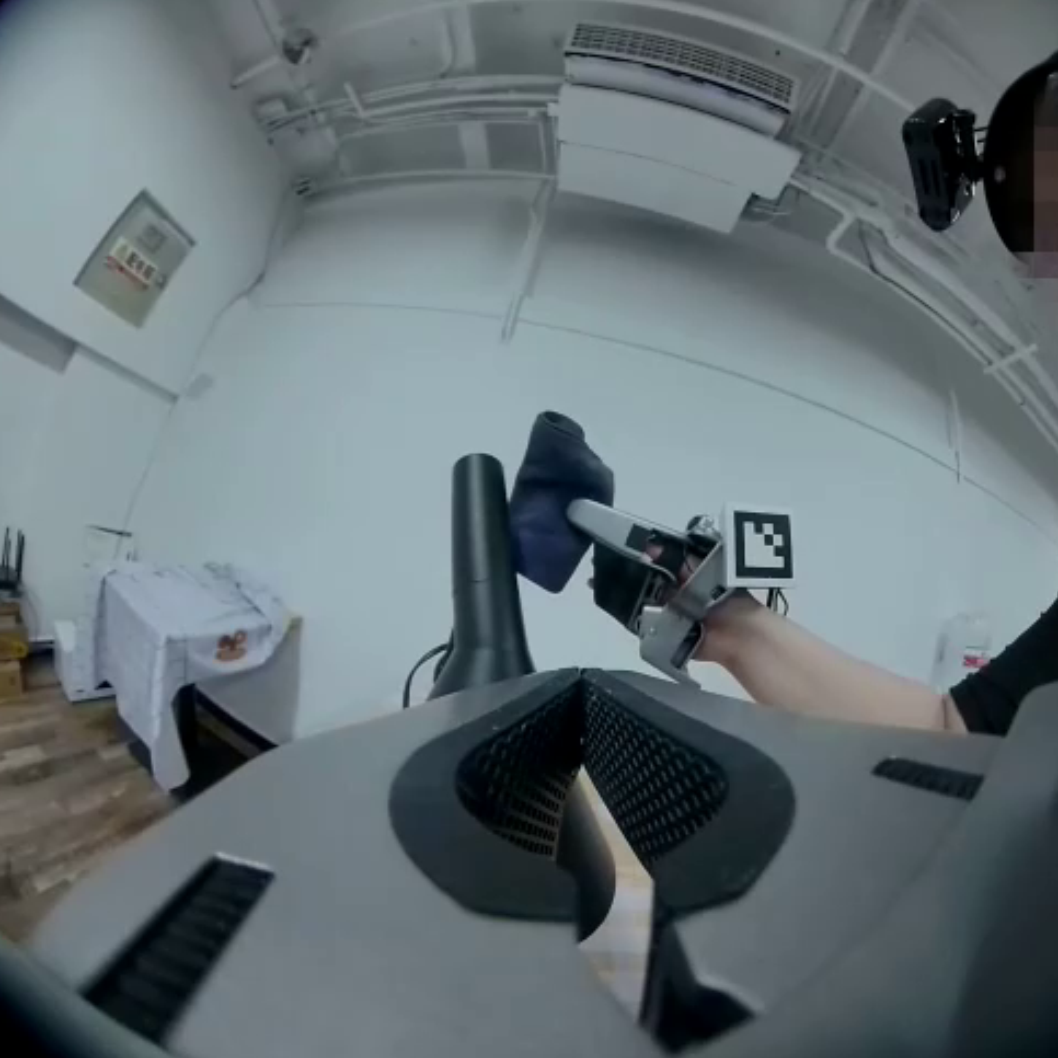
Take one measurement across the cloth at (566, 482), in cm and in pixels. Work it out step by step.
True size ≈ 13.8 cm
Opposite edges: (533, 581), (584, 429)
Size in pixels = √((584 - 533)² + (581 - 429)²) = 160 px
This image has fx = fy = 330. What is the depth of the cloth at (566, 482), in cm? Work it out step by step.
Distance = focal length × true size / size in pixels = 330 × 13.8 / 160 = 28.5 cm
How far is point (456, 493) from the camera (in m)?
0.25
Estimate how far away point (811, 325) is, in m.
1.42
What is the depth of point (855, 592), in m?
1.18
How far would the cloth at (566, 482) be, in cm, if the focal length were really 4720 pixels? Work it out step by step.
Distance = focal length × true size / size in pixels = 4720 × 13.8 / 160 = 407.1 cm
